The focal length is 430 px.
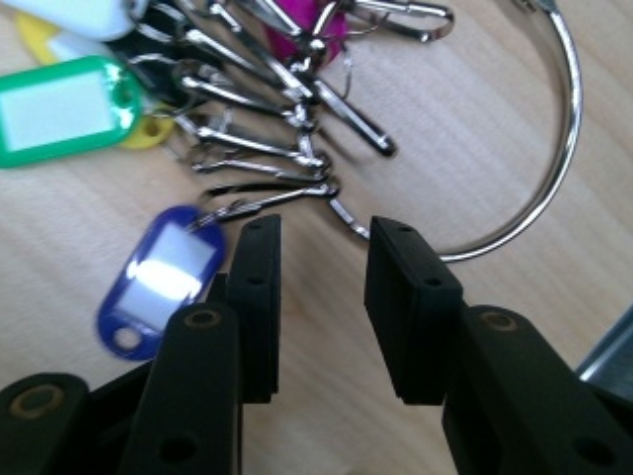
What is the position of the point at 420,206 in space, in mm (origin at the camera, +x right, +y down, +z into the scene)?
(31, -9, 131)

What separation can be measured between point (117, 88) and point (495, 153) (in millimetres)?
108

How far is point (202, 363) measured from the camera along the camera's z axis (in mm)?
60

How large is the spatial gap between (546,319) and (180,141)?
0.419 ft

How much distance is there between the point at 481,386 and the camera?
6.3cm

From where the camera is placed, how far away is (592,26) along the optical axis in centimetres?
13.5

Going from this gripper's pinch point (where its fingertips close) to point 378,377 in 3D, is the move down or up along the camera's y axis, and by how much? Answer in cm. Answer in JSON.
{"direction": "down", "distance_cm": 3.7}

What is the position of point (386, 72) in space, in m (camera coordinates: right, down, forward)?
(0.020, -0.047, 0.123)

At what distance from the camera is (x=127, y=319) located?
0.377 ft

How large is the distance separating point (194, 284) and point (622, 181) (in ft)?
0.45

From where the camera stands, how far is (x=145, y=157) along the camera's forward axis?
0.370 feet

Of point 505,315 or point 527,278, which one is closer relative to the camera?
point 505,315

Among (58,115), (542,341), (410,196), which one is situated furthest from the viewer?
(410,196)

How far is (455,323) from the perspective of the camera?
0.250ft

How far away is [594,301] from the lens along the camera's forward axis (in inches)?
5.84

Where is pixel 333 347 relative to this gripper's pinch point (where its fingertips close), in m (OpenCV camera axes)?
(0.003, 0.027, 0.018)

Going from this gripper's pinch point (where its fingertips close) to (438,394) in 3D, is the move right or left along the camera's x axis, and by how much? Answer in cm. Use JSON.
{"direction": "right", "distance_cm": 2.1}

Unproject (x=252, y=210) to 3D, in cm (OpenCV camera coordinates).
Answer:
(-1.8, -0.7, 11.7)

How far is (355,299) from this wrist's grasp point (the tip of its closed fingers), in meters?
0.02

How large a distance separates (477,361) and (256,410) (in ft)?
0.27

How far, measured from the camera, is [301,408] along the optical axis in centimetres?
13.2

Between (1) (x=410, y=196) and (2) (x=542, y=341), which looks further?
(1) (x=410, y=196)

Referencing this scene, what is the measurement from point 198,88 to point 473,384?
0.279ft

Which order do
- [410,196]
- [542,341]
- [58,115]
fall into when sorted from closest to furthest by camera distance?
[542,341], [58,115], [410,196]

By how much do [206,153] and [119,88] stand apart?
2.5 centimetres

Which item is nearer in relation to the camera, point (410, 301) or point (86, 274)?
point (410, 301)

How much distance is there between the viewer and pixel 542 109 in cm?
13.5
